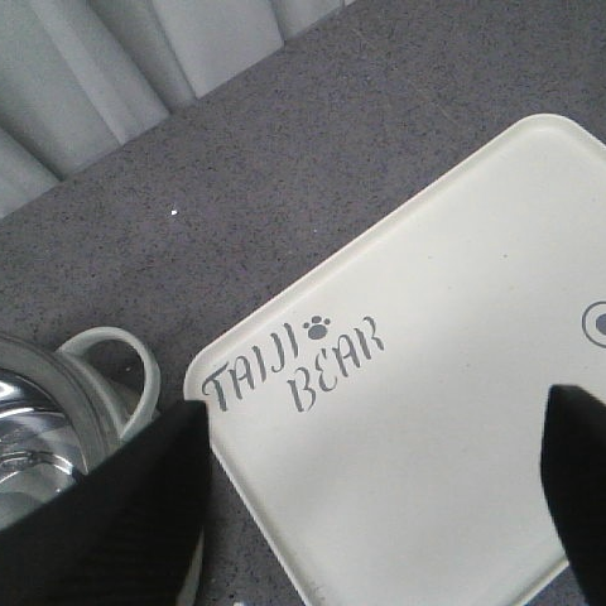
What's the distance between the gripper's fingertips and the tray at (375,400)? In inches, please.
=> About 13.0 inches.
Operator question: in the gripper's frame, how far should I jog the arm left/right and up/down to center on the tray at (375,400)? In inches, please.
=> Right by 0.2 inches, then down by 6.9 inches.
